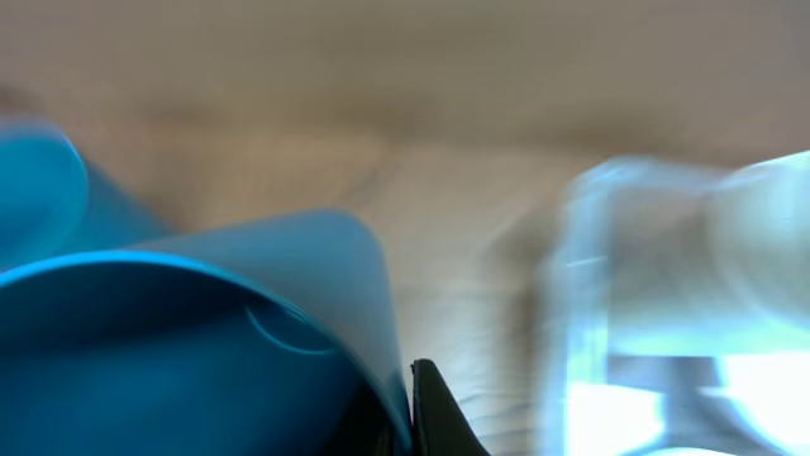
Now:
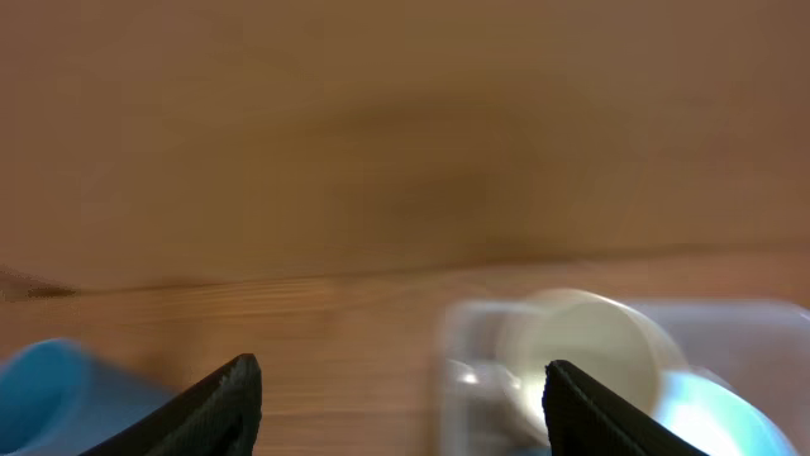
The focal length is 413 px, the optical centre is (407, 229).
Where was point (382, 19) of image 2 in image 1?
out of view
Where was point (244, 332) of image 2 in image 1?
[267, 171]
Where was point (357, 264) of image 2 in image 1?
[424, 104]
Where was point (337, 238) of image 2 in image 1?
[418, 58]
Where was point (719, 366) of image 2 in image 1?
out of view
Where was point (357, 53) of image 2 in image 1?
out of view
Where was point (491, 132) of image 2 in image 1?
out of view
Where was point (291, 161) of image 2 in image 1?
out of view
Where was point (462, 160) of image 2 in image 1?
out of view
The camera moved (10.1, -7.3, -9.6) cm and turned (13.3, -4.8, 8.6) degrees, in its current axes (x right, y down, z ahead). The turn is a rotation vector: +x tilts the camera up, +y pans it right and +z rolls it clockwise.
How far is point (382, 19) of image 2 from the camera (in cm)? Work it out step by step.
Match in image 1: out of view, so can't triangulate
Depth by eye ~ 24.6 cm
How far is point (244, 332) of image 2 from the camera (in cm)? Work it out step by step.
Match in image 1: (267, 171)
Lens distortion: small
Without the rotation = (267, 171) rotated by (-13.3, 4.8, -8.6) degrees = (305, 286)
Parallax in x = 305 - 244 = 61 px
Pixels from centre = 305 - 407 = -102 px
Depth = (focal length * move right - pixels from centre * move ahead) / parallax = (413 * 10.1 - (-102) * (-9.6)) / 61 = (4171.3 - 979.2) / 61 = 3192.1 / 61 = 52.3 cm
